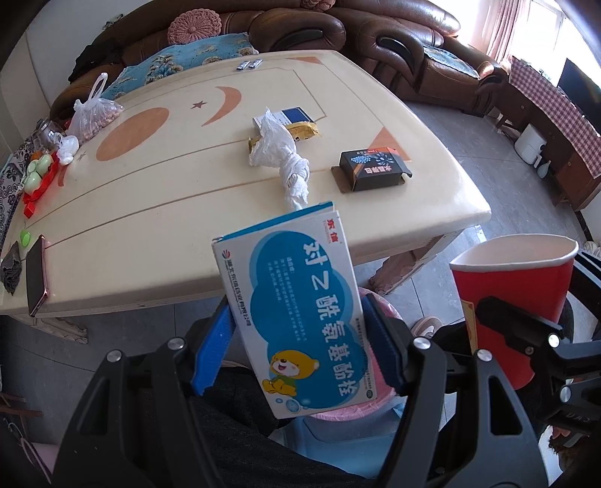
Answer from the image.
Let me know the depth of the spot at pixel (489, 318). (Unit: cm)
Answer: That's 8.4 centimeters.
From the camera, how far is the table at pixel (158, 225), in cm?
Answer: It's 26.2 centimeters away.
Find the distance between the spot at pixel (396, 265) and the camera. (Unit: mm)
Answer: The spot at pixel (396, 265) sits about 519 millimeters away.
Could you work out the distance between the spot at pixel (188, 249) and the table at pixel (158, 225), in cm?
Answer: 6.6 centimeters or so.
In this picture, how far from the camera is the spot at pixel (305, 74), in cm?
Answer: Close to 48.9 centimeters.
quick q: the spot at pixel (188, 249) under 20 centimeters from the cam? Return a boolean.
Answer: False
